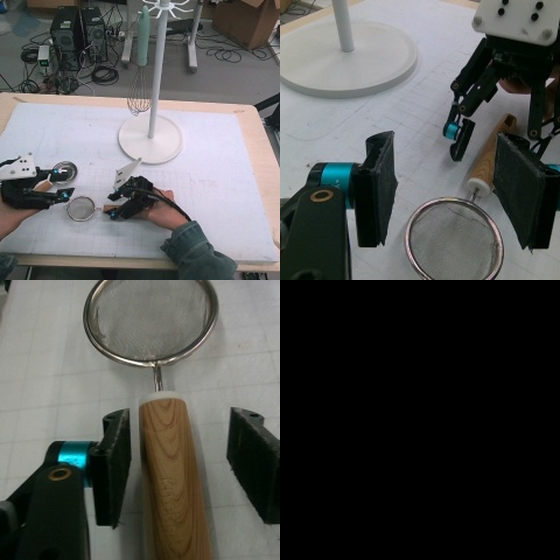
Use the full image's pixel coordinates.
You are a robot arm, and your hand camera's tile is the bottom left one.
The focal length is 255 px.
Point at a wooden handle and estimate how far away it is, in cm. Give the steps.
Position in the image: (172, 484)
Endpoints: (145, 483), (198, 475)
Apparent span = √((198 − 145)² + (483 − 475)²) = 54 px
True span ≈ 2.0 cm
Distance from the camera = focal length × true span / apparent span = 255 × 2.0 / 54 = 9.4 cm
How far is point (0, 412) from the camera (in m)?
0.144
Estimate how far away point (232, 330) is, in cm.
14.9
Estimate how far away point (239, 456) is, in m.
0.085
